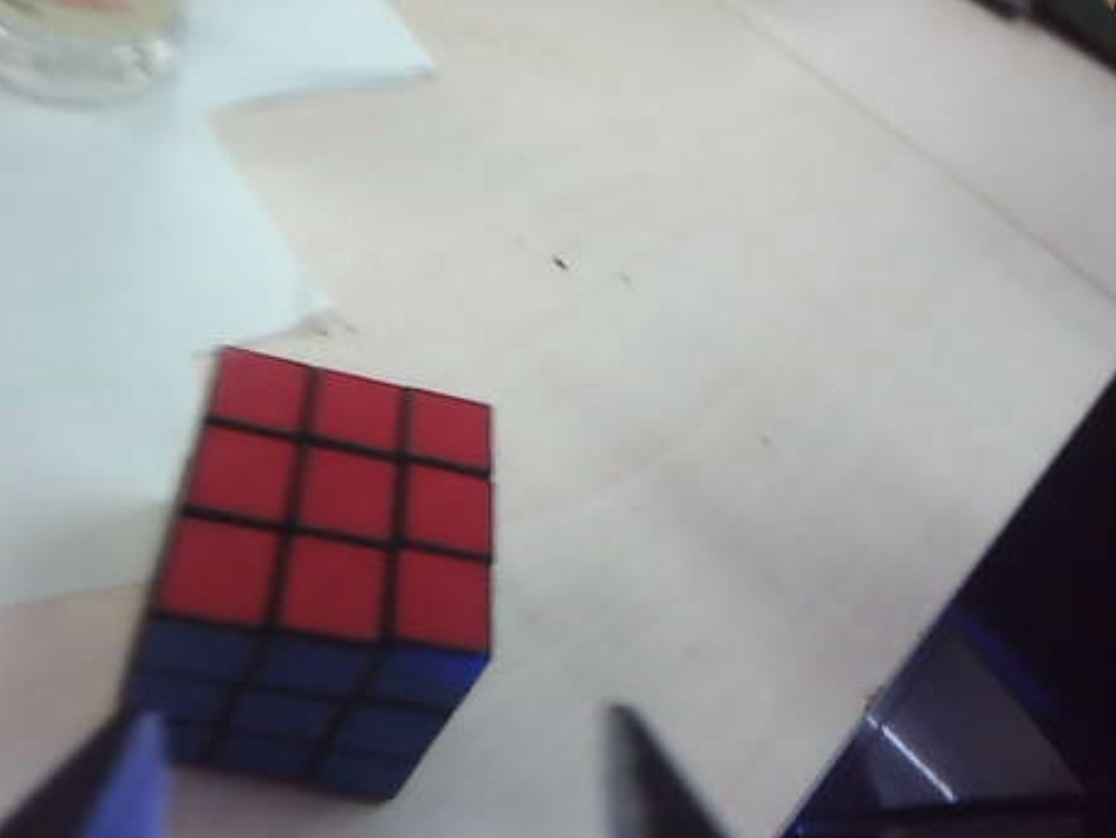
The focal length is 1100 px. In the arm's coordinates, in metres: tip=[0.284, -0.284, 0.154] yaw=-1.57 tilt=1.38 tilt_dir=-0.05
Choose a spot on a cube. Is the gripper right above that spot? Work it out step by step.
Cube: at (313, 626)
Going straight down, the gripper lands: below the image
Offset right in the image ≈ 0.001 m
Offset up in the image ≈ 0.052 m
Image right, in the arm's axes = (cos(yaw), sin(yaw)) = (cos(-1.57), sin(-1.57)) = (0.001, -1.000)
Image up, in the arm's axes = (-sin(yaw), cos(yaw)) = (1.000, 0.001)
Move = offset right · image right + offset up · image up = 0.001 · (0.001, -1.000) + 0.052 · (1.000, 0.001) = (0.052, -0.001) m
Goal = tip + move = (0.284, -0.284) + (0.052, -0.001) = (0.336, -0.285) m
Length of the move = √(0.052² + (-0.001)²) = 0.052 m
Lined up (within 0.02 m)? 0.052 ≥ 0.02, so no
